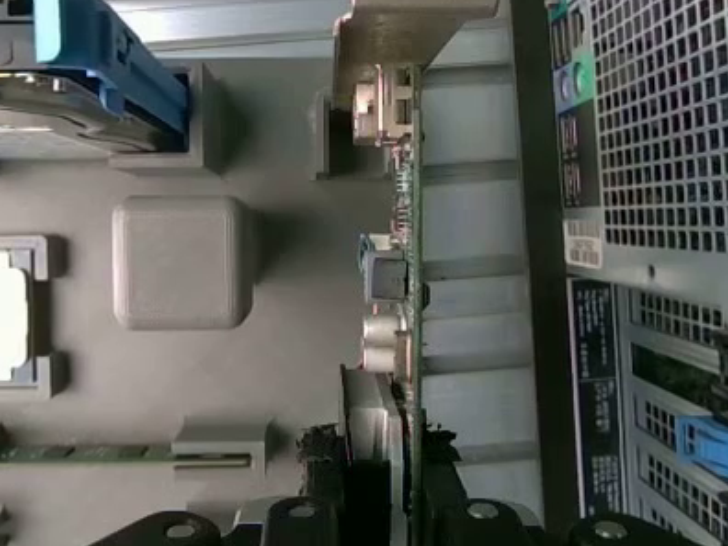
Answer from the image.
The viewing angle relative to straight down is 3 degrees.
